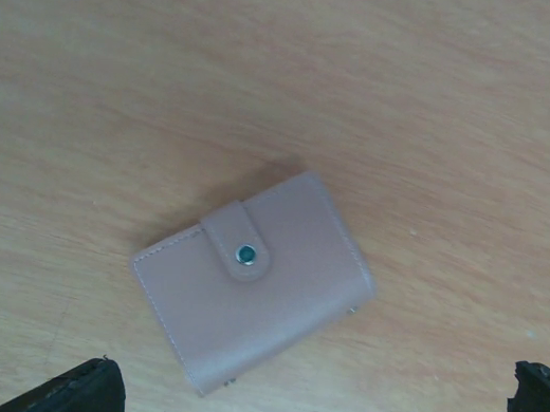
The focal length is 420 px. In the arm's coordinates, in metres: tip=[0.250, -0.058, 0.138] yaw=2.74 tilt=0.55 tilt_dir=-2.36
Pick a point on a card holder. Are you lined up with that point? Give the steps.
Card holder: at (270, 268)
Spot straight below the gripper: (265, 317)
Error right in the picture ≈ 0.002 m
Error up in the picture ≈ 0.025 m
Picture right, in the arm's axes = (cos(yaw), sin(yaw)) = (cos(2.74), sin(2.74)) = (-0.920, 0.391)
Picture up, in the arm's axes = (-sin(yaw), cos(yaw)) = (-0.391, -0.920)
Move = error right × picture right + error up × picture up = 0.002 × (-0.920, 0.391) + 0.025 × (-0.391, -0.920) = (-0.012, -0.022) m
Target = tip + move = (0.250, -0.058) + (-0.012, -0.022) = (0.238, -0.080) m
Length of the move = √((-0.012)² + (-0.022)²) = 0.025 m
Lined up (within 0.02 m)? 0.025 ≥ 0.02, so no
